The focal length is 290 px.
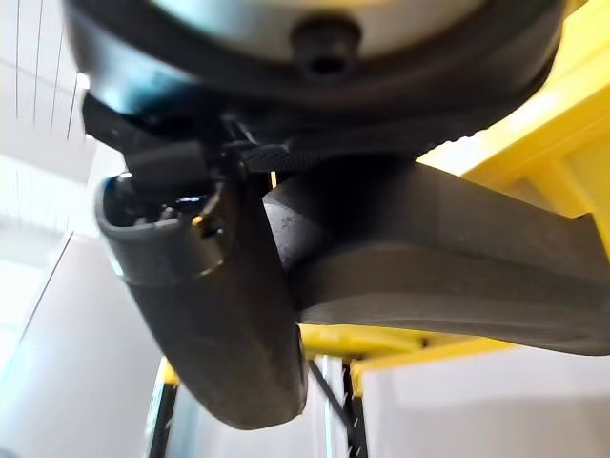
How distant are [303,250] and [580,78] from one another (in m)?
0.176

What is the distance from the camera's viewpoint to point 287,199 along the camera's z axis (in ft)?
0.330

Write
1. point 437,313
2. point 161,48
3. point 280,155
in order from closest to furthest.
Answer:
1. point 161,48
2. point 280,155
3. point 437,313

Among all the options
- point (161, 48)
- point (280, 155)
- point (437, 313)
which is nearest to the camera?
point (161, 48)

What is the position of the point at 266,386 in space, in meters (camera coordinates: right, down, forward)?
(-0.012, 0.045, 0.088)

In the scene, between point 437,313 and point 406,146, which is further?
point 437,313

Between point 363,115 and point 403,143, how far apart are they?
0.013 metres

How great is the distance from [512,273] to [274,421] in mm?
96

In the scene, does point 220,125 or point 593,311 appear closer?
point 220,125

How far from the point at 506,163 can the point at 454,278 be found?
121mm

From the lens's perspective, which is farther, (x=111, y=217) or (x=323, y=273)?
(x=323, y=273)

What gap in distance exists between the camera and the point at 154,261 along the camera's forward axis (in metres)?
0.061

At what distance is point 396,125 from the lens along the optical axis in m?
0.064

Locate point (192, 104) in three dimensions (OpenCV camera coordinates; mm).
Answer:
(-23, -27, 58)

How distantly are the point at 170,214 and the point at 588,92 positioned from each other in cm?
19.9

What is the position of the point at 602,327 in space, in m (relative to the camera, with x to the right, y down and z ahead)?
(0.129, 0.038, 0.122)

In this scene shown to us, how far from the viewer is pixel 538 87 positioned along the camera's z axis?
60 millimetres

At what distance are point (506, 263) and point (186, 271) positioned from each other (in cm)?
9.9

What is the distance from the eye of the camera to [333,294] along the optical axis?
0.090m

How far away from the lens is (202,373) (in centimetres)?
8.1

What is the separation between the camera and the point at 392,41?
51 millimetres

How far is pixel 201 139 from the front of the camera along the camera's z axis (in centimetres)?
6.2

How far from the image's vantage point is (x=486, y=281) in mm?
98
